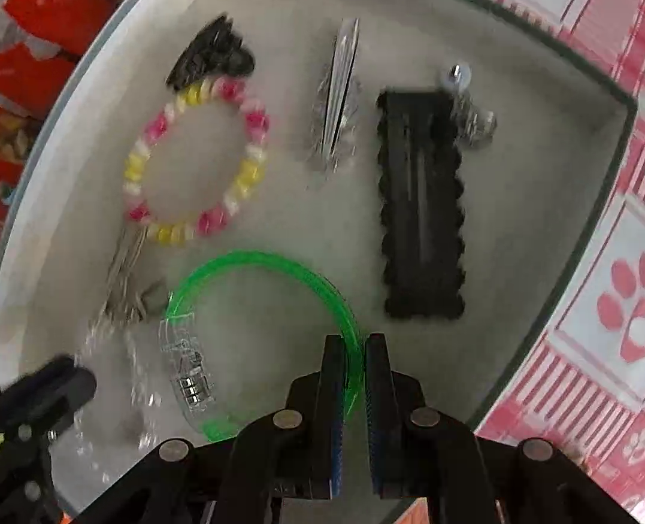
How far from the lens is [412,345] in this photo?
124 millimetres

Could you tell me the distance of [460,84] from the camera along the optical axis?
0.386 feet

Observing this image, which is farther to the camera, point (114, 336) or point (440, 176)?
point (114, 336)

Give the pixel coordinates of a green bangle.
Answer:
(266,260)

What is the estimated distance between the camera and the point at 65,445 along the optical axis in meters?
0.160

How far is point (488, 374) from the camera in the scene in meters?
0.101

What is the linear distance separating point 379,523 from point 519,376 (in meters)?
0.074

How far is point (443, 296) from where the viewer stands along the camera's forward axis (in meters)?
0.118

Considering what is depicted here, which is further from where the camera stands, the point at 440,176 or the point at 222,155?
the point at 222,155

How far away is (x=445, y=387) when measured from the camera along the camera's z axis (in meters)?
0.121

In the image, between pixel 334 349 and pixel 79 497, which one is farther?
pixel 79 497

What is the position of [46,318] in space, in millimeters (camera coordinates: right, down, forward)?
(-157, 32, 164)

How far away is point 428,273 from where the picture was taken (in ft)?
0.391

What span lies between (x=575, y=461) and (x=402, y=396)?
0.345 ft

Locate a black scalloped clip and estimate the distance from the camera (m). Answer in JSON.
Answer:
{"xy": [421, 205], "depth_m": 0.119}

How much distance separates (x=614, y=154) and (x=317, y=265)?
109 mm

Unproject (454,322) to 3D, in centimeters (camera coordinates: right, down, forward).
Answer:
(4.5, 2.1, 12.1)

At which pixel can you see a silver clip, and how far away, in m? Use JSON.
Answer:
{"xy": [341, 85], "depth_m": 0.125}

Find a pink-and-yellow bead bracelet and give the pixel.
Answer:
(199, 156)

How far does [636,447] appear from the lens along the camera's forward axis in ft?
0.345

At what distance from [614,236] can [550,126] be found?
0.051 m

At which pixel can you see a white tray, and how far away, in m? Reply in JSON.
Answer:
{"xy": [80, 181], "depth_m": 0.159}

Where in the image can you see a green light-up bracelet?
[184, 366]
